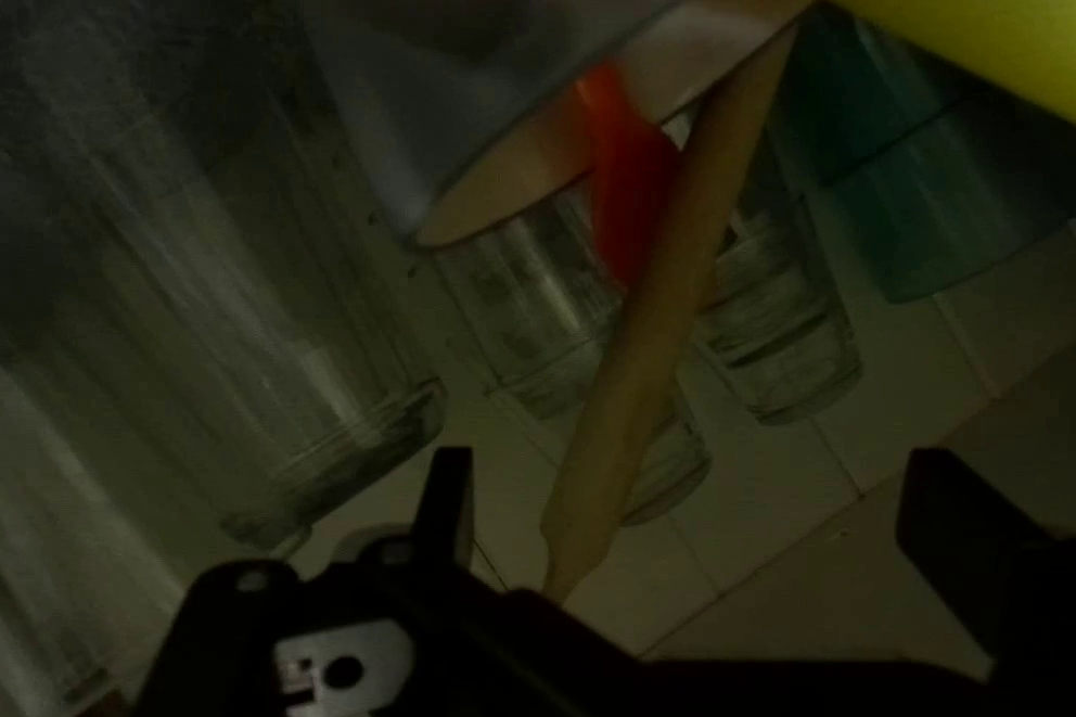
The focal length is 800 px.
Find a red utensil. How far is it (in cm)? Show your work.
Position in the image: (632, 183)
Edges: (623, 81), (644, 264)
Apparent size = √((644 − 623)² + (264 − 81)²) = 184 px
Actual size ≈ 4.0 cm
Depth = focal length × actual size ÷ apparent size = 800 × 4.0 ÷ 184 = 17.4 cm
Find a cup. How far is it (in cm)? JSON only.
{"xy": [487, 97], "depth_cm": 9.9}
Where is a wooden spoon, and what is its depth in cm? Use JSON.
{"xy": [657, 316], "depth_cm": 17.3}
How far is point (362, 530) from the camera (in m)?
0.35
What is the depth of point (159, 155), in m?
0.20
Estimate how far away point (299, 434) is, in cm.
20.0
